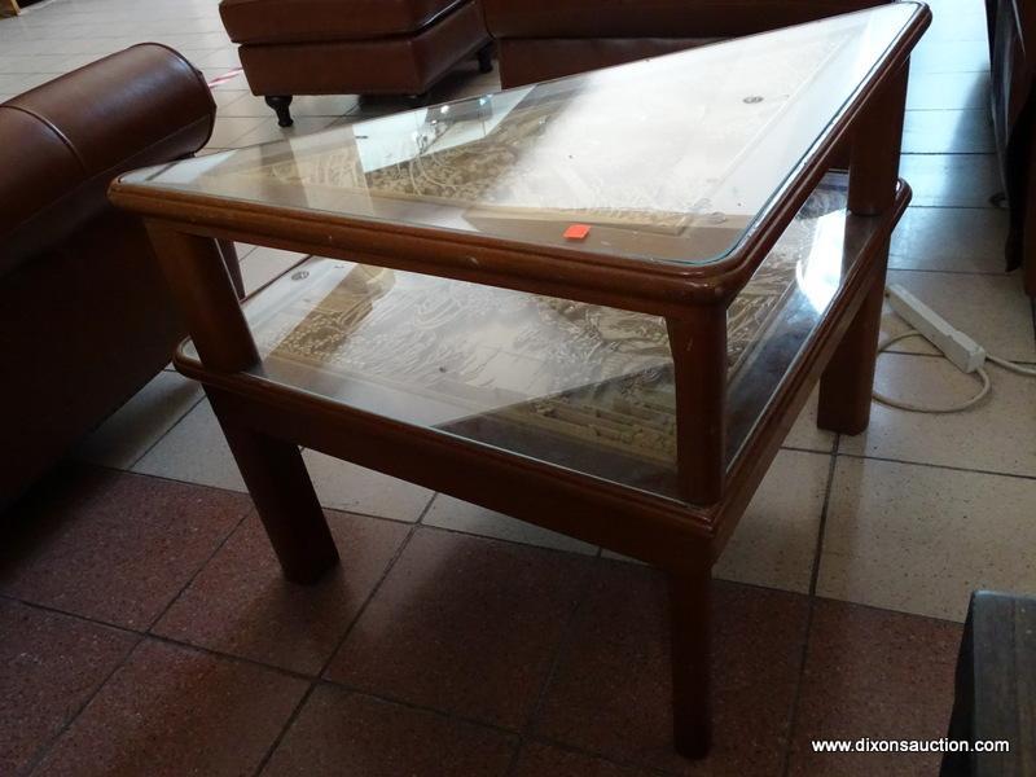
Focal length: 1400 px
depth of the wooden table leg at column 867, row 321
~1.65 metres

